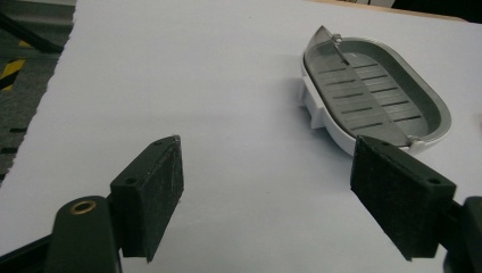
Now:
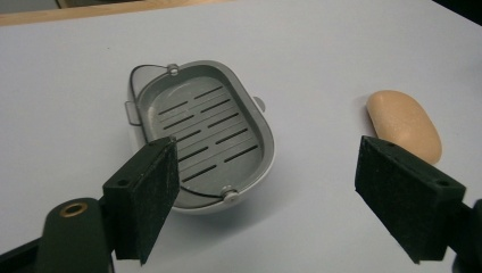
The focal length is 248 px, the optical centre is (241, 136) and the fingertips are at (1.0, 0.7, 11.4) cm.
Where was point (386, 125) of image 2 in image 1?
out of view
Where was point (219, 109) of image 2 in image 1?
[378, 81]
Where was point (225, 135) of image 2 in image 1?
[387, 102]
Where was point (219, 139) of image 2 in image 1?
[382, 104]
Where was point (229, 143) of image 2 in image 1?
[392, 109]
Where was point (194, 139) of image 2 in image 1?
[358, 99]
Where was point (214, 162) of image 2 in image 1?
[380, 120]
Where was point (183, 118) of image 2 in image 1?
[344, 81]
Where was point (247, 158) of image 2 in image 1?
[412, 124]
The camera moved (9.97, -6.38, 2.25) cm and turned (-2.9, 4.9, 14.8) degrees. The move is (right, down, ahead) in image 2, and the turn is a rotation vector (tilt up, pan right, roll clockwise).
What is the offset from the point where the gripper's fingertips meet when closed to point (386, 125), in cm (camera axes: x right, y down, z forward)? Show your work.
In image 1: out of view, so can't triangulate
Depth ≈ 22.8 cm
Right of the camera ≈ 13.5 cm
Down from the camera ≈ -1.0 cm
Offset = (right, down, depth) - fingertips = (13.5, -1.0, 22.8) - (1.0, 0.7, 11.4) = (12.5, -1.7, 11.4) cm
Between the fingers? no
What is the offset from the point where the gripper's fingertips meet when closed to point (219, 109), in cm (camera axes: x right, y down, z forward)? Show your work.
In image 1: (378, 81)
Lens distortion: small
Without the rotation = (378, 81) rotated by (2.9, -4.9, -14.8) degrees = (334, 40)
Shift in x = 334 - 219 = 115 px
Pixels from centre = 334 - 241 = 93 px
Depth = (focal length × move right - pixels from centre × move ahead) / shift = (248 × 9.97 - 93 × 2.25) / 115 = (2472.56 - 209.25) / 115 = 2263.31 / 115 = 19.7 cm
Right of the camera = (x - centre x) × depth / focal length = (219 - 241) × 19.7 / 248 = -1.7 cm
Down from the camera = (y - centre y) × depth / focal length = (109 - 136) × 19.7 / 248 = -2.1 cm
Offset = (right, down, depth) - fingertips = (-1.7, -2.1, 19.7) - (1.0, 0.7, 11.4) = (-2.7, -2.8, 8.3) cm
Between the fingers? no
